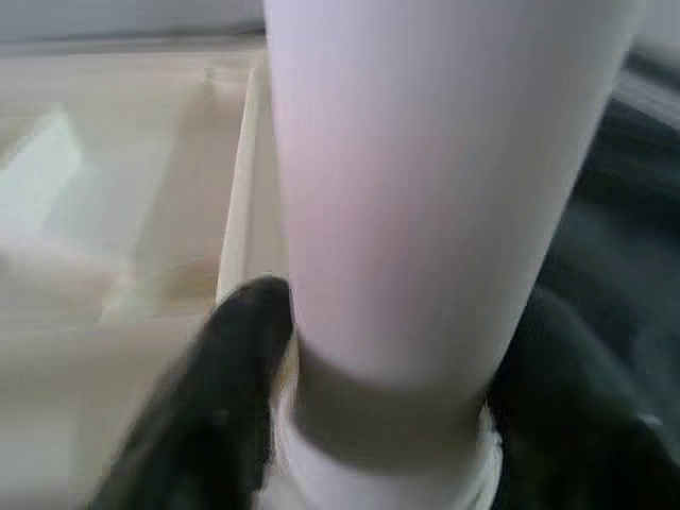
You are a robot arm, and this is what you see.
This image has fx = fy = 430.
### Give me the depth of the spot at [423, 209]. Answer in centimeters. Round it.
5 centimeters

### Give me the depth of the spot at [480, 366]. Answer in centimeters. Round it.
6 centimeters

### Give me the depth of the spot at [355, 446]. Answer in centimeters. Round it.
7 centimeters

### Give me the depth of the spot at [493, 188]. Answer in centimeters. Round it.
5 centimeters

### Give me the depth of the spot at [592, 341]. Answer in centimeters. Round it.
6 centimeters

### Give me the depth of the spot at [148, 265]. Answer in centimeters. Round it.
19 centimeters

